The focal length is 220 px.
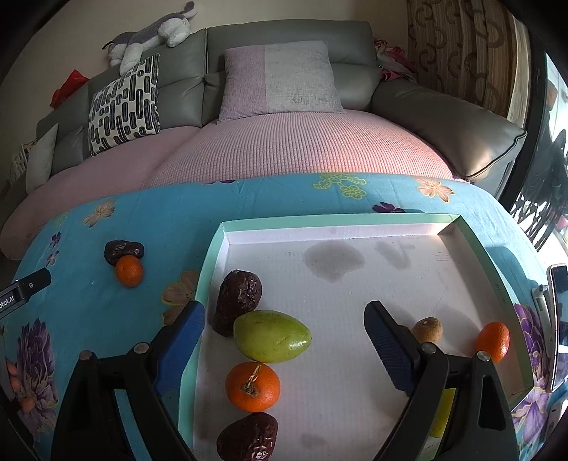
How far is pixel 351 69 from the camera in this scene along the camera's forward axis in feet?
2.171

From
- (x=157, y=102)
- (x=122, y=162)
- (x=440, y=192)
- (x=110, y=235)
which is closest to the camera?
(x=110, y=235)

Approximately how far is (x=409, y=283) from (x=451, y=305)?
0.173ft

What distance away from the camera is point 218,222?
0.264 metres

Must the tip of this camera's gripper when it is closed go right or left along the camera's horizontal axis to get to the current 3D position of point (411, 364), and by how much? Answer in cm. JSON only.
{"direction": "right", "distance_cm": 4.6}

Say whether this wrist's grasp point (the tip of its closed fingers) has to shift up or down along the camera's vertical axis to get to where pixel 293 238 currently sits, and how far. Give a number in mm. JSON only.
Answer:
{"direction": "up", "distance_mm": 42}

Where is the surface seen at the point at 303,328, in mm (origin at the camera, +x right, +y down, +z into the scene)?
(14, 57, 139)

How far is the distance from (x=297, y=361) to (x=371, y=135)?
1.598ft

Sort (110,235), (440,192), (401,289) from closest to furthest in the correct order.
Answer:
(401,289) < (110,235) < (440,192)

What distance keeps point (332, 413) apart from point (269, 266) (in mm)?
144

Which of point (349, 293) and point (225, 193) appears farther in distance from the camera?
point (225, 193)

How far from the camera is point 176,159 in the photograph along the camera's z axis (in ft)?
1.446

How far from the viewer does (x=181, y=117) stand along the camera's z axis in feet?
2.421

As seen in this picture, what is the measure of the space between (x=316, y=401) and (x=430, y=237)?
0.224 metres

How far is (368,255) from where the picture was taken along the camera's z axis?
8.39 inches

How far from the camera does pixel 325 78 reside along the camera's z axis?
55.8 centimetres

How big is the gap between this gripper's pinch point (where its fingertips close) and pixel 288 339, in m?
0.026

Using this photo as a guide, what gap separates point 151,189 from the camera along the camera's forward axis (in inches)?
13.33

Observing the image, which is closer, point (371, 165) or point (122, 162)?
point (371, 165)

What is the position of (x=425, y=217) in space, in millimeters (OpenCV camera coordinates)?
(166, -31, 213)

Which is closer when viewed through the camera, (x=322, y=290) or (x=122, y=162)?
(x=322, y=290)

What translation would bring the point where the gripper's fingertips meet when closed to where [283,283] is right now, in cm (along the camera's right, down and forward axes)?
(-0.1, 0.0, 6.8)

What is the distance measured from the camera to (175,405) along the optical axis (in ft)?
0.394

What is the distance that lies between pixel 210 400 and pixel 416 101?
863mm

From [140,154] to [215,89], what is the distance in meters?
0.431

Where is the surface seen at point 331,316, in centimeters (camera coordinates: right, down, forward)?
(4.0, 6.1, 17.2)

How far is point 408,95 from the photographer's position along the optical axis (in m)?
0.546
